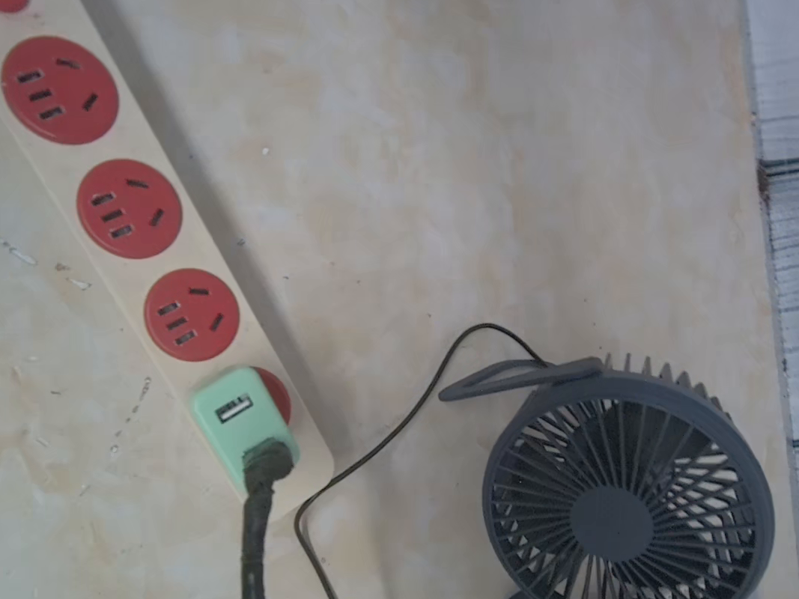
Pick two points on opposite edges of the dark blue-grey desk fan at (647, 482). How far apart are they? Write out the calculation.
Physical span ≈ 12.4 cm
Edges: (488, 530), (751, 451)
Span in pixels = sqrt((751 - 488)^2 + (530 - 451)^2) = 275 px
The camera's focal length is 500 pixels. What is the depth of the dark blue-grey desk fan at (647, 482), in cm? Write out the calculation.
Distance from the camera = focal length * physical span / span in pixels = 500 * 12.4 / 275 = 22.5 cm
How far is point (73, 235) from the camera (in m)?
0.218
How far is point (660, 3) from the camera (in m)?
0.364
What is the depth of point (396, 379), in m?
0.284
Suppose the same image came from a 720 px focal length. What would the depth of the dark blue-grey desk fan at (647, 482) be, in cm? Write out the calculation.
Distance from the camera = focal length * physical span / span in pixels = 720 * 12.4 / 275 = 32.5 cm
